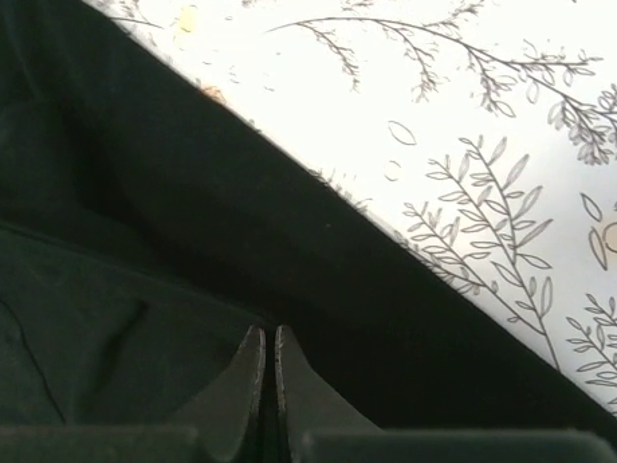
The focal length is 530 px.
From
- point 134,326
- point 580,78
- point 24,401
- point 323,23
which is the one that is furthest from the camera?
point 24,401

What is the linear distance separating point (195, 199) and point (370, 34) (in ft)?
0.278

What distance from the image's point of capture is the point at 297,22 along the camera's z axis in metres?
0.183

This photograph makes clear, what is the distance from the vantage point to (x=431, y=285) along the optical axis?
151mm

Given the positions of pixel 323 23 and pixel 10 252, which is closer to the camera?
pixel 323 23

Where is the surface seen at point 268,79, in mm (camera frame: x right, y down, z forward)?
(-14, -53, 189)

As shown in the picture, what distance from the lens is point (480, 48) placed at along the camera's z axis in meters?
0.149

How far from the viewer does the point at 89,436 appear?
0.107 feet

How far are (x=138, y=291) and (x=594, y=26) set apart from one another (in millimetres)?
169

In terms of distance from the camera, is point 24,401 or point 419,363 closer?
point 419,363

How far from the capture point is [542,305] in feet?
0.450

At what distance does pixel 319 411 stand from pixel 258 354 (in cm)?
3.4

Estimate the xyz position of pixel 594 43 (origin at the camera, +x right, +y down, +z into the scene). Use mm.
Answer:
(69, -45, 134)

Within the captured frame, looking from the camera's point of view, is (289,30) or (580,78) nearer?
(580,78)

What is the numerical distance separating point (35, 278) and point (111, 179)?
0.072 metres

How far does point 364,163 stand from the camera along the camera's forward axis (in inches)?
6.57

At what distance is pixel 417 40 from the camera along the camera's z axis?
0.159 meters

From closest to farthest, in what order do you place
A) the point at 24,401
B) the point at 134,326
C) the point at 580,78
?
the point at 580,78
the point at 134,326
the point at 24,401

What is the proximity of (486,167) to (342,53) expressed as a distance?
0.197ft

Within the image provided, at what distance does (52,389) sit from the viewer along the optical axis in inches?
9.47

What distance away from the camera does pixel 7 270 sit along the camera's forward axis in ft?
0.862

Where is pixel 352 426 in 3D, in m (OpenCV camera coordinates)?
(0.007, 0.030, 0.079)

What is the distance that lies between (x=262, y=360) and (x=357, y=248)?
6.0 cm
